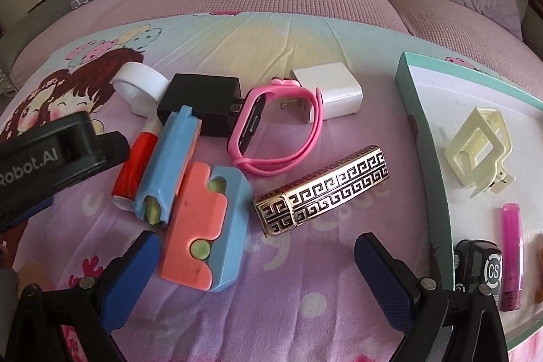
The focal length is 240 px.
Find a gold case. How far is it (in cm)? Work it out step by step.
Location: (322, 189)
Opposite edges: (314, 172), (331, 210)
Span in the image = √((331 - 314)² + (210 - 172)²) = 42 px
Actual span ≈ 2.2 cm
Depth = focal length × actual span / span in the image = 240 × 2.2 / 42 = 12.6 cm
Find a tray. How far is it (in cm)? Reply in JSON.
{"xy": [416, 108], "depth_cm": 13.4}
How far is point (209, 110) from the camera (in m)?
0.15
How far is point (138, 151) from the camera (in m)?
0.14
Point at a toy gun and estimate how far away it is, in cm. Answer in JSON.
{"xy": [198, 200], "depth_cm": 12.2}
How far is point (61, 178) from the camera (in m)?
0.07
